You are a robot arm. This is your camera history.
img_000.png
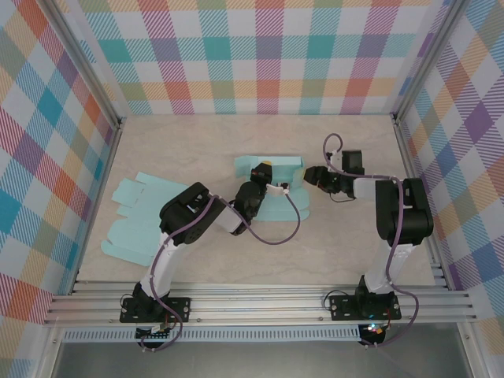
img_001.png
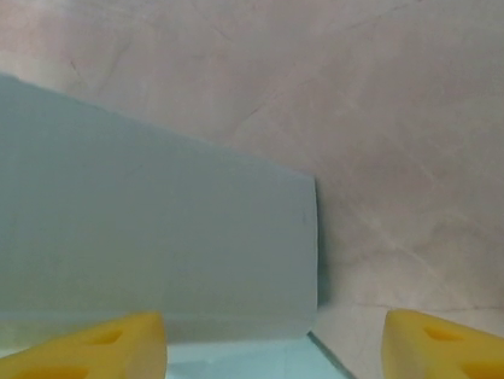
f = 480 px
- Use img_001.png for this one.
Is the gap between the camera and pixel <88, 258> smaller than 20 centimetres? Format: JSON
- {"result": true}
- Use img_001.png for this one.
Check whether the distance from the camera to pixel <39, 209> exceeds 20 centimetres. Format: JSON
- {"result": false}
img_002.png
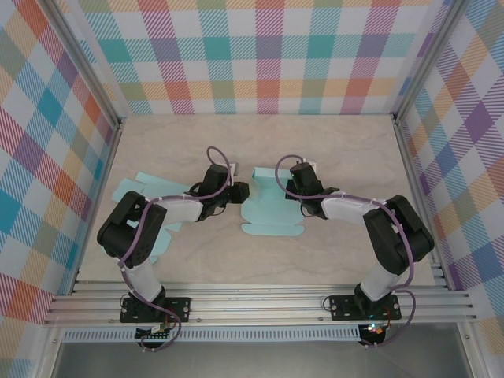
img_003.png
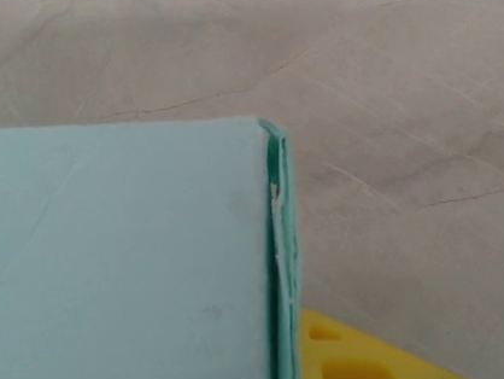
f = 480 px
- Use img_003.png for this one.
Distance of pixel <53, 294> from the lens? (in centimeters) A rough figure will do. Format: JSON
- {"result_cm": 6}
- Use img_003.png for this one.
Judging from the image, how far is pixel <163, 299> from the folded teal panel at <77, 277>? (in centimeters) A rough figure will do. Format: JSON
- {"result_cm": 1}
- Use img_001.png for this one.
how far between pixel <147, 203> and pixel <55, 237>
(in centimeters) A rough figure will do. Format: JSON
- {"result_cm": 2}
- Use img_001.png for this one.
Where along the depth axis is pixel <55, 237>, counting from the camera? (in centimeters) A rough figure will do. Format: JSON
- {"result_cm": 8}
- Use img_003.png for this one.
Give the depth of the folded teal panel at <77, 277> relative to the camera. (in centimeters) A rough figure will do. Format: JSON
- {"result_cm": 6}
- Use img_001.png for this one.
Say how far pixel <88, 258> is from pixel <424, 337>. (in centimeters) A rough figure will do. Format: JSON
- {"result_cm": 6}
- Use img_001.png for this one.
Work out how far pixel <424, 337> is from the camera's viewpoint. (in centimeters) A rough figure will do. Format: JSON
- {"result_cm": 8}
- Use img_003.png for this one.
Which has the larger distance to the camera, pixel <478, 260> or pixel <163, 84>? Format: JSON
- {"result": "pixel <163, 84>"}
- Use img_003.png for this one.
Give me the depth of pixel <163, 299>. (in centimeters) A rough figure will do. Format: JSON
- {"result_cm": 6}
